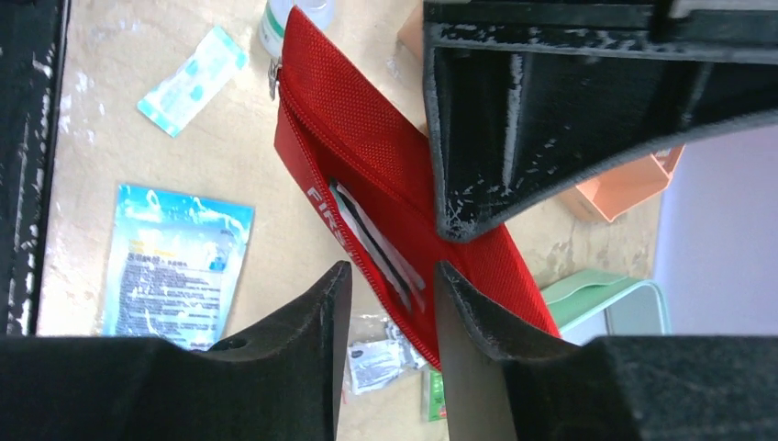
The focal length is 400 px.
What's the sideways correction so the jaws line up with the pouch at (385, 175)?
0.002 metres left.

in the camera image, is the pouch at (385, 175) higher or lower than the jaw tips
Higher.

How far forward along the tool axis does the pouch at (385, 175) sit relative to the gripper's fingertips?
0.025 metres.

